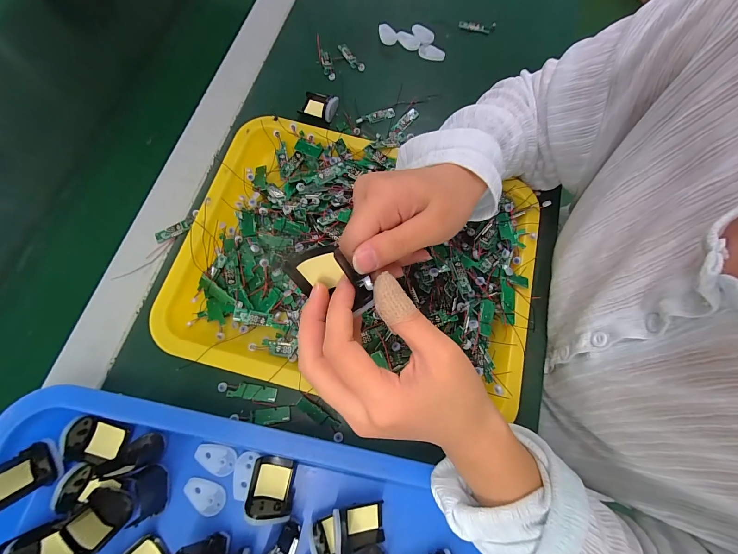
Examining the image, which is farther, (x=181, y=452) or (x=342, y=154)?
(x=342, y=154)

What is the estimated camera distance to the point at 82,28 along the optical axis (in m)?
0.991

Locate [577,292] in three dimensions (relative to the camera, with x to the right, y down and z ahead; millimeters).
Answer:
(178, 13, 267)

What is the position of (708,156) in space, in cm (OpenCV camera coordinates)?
(19.4, -6.9, 17.8)

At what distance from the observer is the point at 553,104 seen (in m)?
0.264

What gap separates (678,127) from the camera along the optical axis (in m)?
0.189

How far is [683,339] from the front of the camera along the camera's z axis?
0.183 metres

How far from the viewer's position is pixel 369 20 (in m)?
0.449

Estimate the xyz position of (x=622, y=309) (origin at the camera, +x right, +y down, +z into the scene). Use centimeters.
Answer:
(17.9, 2.3, 22.1)

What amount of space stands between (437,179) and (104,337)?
1.074 ft

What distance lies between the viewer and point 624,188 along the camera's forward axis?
8.76 inches

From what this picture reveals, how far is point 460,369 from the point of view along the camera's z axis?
0.167 meters

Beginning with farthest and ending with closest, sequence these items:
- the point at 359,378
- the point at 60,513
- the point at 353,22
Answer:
the point at 353,22, the point at 60,513, the point at 359,378

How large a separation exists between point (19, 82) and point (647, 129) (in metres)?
1.687

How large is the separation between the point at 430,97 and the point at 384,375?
377 mm

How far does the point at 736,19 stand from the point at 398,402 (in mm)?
265

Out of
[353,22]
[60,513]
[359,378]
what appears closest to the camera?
[359,378]

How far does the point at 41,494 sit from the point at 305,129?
391 millimetres

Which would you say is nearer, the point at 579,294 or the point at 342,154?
the point at 579,294

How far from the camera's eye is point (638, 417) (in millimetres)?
207

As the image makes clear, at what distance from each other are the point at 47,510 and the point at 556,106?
0.520 m

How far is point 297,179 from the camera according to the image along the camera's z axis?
1.070 ft
